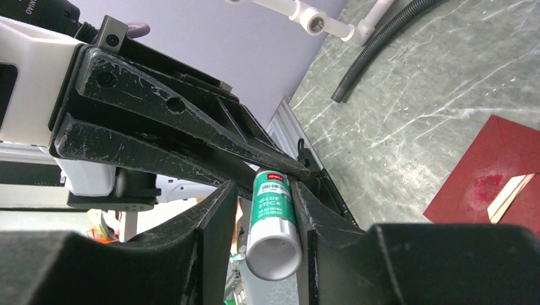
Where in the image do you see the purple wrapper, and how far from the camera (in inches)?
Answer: Not in frame
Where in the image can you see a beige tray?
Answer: No beige tray in this image
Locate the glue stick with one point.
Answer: (x=272, y=216)
